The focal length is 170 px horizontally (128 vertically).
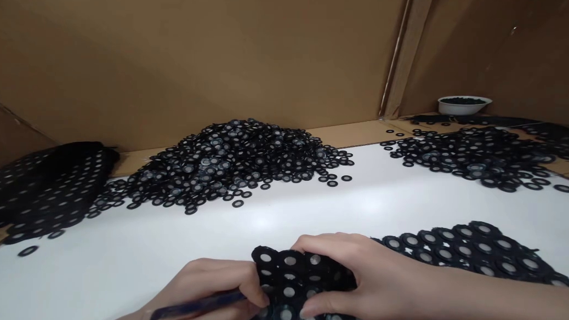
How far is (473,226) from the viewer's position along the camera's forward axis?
0.18m

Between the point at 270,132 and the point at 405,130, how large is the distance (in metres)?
0.36

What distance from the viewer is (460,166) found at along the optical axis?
0.28m

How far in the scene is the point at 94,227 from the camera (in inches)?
25.25

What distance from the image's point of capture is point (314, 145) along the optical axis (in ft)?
1.31

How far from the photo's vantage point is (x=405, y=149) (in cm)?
36.3

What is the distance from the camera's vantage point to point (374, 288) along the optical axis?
4.29 inches

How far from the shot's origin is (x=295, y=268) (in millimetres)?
144

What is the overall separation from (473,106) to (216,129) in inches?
26.41

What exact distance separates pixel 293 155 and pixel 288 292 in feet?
0.94

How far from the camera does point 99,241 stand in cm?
62.3

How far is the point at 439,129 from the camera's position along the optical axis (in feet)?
1.40

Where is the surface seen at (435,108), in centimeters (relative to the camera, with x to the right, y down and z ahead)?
(49.1, -22.0, 55.7)

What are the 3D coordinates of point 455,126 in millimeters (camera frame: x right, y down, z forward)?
(437, -114, 429)

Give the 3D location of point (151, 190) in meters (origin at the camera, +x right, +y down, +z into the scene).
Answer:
(-0.257, 0.082, 0.350)
